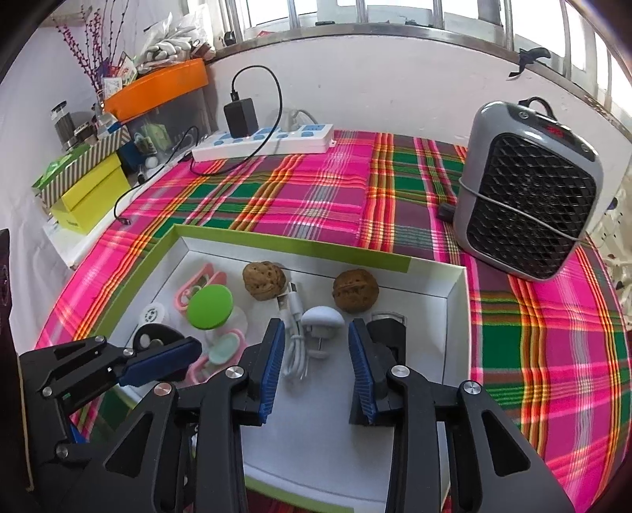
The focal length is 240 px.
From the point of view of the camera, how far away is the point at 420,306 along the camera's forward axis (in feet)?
0.508

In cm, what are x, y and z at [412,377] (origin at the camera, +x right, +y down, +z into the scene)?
(3.4, 3.9, 7.3)

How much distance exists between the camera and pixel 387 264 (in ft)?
0.496

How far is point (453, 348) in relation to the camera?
12.0cm

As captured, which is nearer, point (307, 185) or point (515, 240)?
point (515, 240)

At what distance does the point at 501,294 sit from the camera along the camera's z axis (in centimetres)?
15.0

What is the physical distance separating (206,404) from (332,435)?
0.084 metres

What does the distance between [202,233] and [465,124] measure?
465 mm

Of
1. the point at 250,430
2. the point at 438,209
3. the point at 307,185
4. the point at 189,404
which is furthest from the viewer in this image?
the point at 307,185

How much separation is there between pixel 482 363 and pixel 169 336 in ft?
0.682

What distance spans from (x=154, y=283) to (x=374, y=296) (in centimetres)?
18.2

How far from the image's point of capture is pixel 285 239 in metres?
0.165

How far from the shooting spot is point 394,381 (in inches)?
2.89

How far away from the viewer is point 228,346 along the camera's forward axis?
0.130 metres

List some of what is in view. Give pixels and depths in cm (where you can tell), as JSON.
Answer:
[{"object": "orange bin", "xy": [158, 87], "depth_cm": 30.4}, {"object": "black charger", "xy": [241, 118], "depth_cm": 33.3}, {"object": "grey fan heater", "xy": [529, 190]}, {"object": "white round-headed plug", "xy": [323, 321], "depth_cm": 13.6}]

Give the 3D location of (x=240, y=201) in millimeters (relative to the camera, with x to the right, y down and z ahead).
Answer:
(-85, -73, 266)

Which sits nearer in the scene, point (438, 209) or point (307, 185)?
point (438, 209)

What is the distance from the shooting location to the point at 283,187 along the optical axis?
27.4 cm
